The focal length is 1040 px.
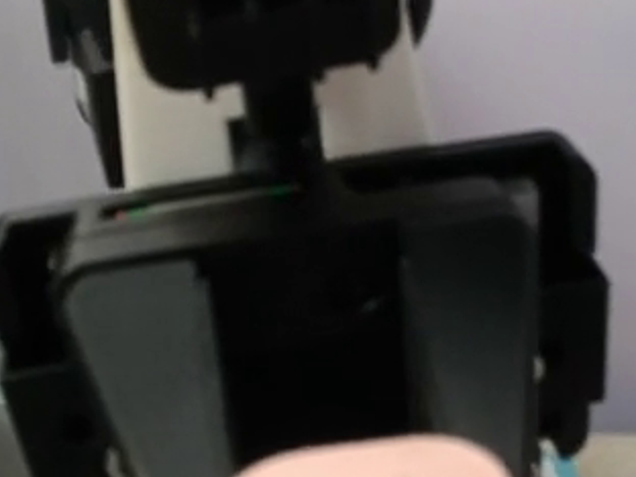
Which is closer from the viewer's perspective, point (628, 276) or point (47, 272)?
point (47, 272)

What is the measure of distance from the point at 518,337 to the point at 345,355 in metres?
0.04

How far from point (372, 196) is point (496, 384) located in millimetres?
41

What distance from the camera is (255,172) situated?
0.596ft

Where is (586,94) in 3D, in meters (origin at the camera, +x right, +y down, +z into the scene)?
(0.182, -0.099, 0.695)

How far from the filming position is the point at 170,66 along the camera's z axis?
0.14m

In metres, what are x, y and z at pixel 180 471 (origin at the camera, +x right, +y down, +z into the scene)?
(-0.017, 0.028, 0.124)

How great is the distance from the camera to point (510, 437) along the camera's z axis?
0.407 feet

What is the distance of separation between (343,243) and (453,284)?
0.71 inches

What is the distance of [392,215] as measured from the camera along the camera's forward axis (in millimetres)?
151

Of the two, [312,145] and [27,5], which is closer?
[312,145]

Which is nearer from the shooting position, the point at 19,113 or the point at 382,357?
the point at 382,357

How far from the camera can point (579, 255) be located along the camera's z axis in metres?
0.17

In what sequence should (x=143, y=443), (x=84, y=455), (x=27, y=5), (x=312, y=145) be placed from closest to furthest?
(x=143, y=443) < (x=84, y=455) < (x=312, y=145) < (x=27, y=5)

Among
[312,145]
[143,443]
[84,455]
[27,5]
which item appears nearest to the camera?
[143,443]

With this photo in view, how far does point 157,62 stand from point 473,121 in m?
0.60

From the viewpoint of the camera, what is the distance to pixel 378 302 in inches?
6.09

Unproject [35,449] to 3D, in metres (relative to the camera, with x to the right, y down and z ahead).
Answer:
(-0.047, 0.035, 0.167)

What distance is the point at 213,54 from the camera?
134 mm

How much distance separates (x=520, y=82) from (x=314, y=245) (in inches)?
22.71

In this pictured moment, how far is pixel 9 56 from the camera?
29.71 inches

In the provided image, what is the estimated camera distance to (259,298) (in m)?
0.15
